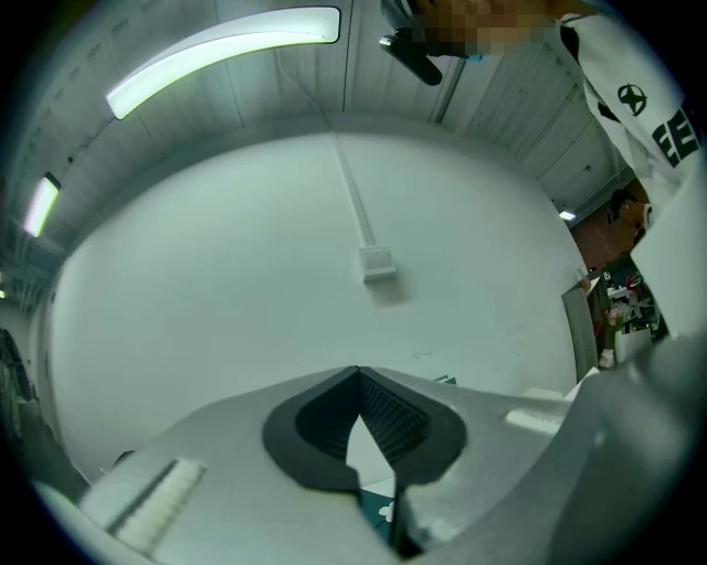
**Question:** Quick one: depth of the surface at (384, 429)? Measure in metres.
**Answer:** Somewhere near 0.072 m.

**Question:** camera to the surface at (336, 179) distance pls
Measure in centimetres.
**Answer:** 56.4 cm from the camera.

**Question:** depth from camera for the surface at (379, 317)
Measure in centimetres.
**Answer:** It's 41.5 cm away.

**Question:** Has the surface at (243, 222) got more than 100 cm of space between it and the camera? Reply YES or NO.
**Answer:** NO

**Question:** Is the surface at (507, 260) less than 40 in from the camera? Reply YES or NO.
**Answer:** YES

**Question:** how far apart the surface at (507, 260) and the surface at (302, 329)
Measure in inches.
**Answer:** The distance is about 31.1 in.

